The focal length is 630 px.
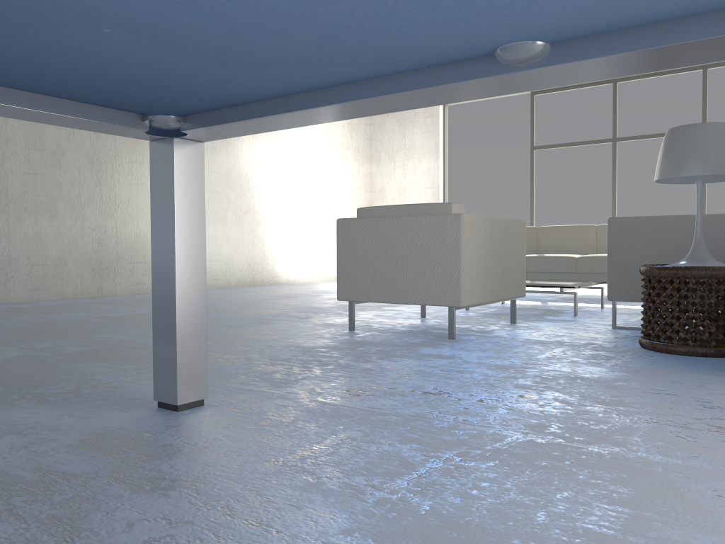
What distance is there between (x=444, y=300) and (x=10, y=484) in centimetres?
212

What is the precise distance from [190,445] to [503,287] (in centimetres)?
225

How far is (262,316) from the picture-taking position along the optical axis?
13.2 feet

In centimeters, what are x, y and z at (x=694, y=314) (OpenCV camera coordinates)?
(131, 17, 247)

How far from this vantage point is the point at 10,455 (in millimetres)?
1303

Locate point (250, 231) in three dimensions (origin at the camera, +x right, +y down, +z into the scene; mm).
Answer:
(-1334, -479, 7512)

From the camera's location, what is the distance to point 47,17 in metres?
0.89

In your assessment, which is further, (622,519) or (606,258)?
(606,258)

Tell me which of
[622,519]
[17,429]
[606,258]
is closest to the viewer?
[622,519]

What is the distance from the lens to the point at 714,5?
85 cm

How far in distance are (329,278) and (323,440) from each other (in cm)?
737

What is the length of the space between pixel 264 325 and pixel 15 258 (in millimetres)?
2965

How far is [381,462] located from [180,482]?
39 centimetres

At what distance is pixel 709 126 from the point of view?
8.18ft

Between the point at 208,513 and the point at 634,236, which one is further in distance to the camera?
the point at 634,236

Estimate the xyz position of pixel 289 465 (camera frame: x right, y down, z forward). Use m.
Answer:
(-0.14, 0.38, 1.24)

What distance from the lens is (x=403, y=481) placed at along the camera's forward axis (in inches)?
45.2

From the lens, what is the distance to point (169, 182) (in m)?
1.63

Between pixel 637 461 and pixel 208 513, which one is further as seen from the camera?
pixel 637 461

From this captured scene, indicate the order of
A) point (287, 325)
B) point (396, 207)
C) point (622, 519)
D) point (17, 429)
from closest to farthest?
point (622, 519) < point (17, 429) < point (396, 207) < point (287, 325)

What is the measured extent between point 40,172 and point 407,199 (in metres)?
5.04

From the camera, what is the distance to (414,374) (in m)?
2.14

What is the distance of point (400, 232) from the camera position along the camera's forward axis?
3.11 meters
